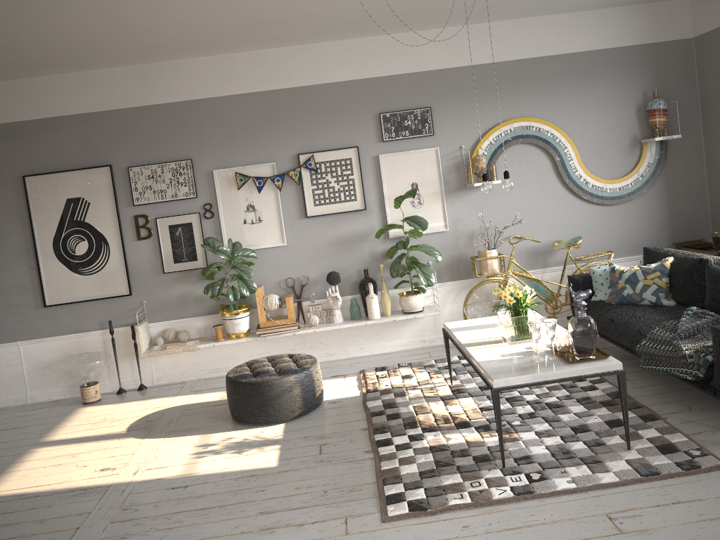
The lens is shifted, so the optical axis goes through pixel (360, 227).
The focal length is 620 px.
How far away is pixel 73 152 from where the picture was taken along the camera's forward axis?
577cm

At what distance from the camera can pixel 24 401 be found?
5.87m

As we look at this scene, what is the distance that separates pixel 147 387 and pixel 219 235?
158 centimetres

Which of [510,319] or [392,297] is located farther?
[392,297]

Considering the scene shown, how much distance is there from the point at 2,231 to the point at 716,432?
590 cm

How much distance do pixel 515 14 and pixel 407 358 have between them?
3310 millimetres

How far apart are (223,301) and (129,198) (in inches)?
51.5

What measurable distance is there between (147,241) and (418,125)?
279 cm

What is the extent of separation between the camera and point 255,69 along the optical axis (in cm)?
581

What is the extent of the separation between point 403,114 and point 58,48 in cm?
298

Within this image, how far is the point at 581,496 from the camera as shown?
9.91 ft

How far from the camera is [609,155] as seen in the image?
6.03 m

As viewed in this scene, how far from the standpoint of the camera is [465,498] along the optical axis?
308cm

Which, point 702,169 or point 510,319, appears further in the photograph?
point 702,169

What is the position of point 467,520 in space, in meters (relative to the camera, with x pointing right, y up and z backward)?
(0.51, -1.38, -2.94)

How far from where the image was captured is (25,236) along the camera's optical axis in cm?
580

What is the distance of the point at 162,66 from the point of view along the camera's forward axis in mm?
5766

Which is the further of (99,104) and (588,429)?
(99,104)

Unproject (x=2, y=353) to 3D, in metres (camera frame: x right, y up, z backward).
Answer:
(-3.36, -1.18, -5.85)

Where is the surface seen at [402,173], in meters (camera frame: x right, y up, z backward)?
(0.40, 0.52, -5.92)

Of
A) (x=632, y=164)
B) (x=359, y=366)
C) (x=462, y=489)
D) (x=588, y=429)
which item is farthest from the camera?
(x=632, y=164)

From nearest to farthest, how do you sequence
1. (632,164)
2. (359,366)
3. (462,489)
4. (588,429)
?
(462,489) → (588,429) → (359,366) → (632,164)

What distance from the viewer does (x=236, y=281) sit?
5.92 metres
